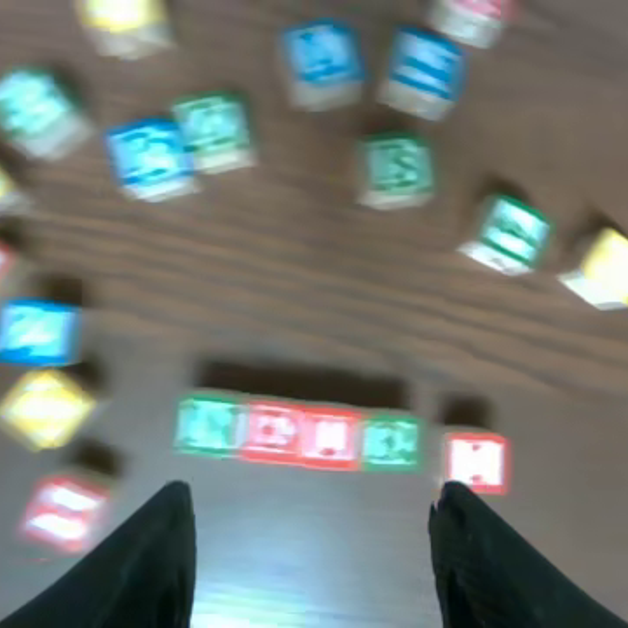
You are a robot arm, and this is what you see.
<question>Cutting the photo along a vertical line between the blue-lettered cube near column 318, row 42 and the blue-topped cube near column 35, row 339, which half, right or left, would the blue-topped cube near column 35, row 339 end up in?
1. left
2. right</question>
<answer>1. left</answer>
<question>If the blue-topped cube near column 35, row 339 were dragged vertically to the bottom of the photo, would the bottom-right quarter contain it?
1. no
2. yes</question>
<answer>1. no</answer>
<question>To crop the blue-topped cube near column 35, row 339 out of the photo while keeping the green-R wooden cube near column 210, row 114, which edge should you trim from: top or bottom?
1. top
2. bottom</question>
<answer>2. bottom</answer>
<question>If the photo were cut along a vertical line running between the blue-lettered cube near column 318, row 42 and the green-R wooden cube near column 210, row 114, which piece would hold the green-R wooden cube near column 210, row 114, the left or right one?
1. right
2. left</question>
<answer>2. left</answer>
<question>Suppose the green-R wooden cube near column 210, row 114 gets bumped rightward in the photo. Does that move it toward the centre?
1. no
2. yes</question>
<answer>2. yes</answer>
